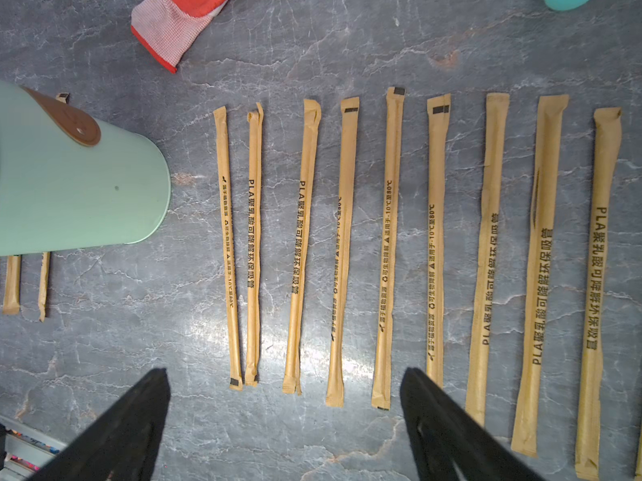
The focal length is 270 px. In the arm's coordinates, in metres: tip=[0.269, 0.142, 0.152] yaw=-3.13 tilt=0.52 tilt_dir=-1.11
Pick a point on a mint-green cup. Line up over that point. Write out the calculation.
Mint-green cup: pixel (17, 190)
Where the gripper would land: (323, 296)
Error right in the picture ≈ -0.150 m
Error up in the picture ≈ 0.070 m
Picture right, in the arm's axes = (cos(yaw), sin(yaw)) = (cos(-3.13), sin(-3.13)) = (-1.000, -0.012)
Picture up, in the arm's axes = (-sin(yaw), cos(yaw)) = (0.012, -1.000)
Move = error right * picture right + error up * picture up = -0.150 * (-1.000, -0.012) + 0.070 * (0.012, -1.000) = (0.151, -0.068) m
Target = tip + move = (0.269, 0.142) + (0.151, -0.068) = (0.420, 0.074) m
Distance to move = sqrt(0.151^2 + (-0.068)^2) = 0.166 m
Lined up to begin with (within 0.02 m)? 0.166 >= 0.02, so no
